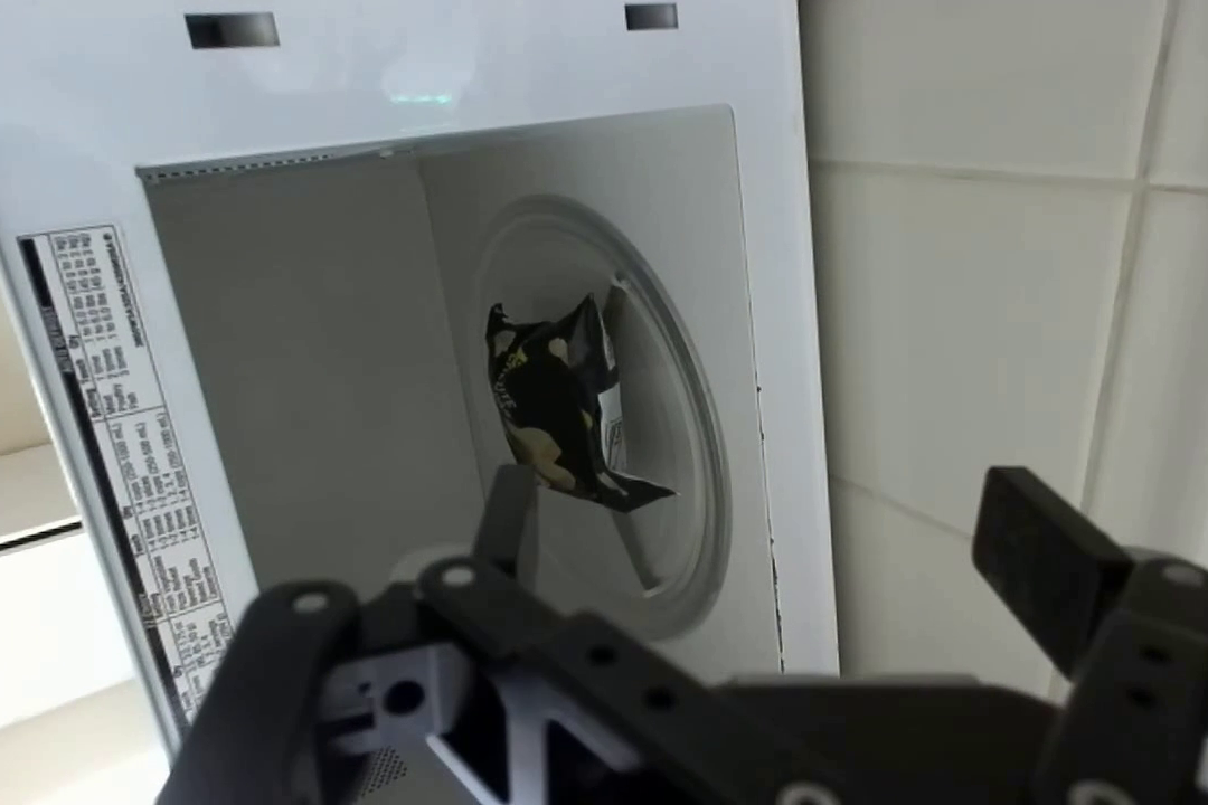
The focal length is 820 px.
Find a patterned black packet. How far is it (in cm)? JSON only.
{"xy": [549, 403], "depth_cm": 43.9}
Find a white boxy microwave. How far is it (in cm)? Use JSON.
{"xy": [779, 280], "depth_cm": 36.5}
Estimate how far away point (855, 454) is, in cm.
40.6
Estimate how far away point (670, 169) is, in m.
0.380
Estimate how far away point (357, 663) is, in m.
0.107
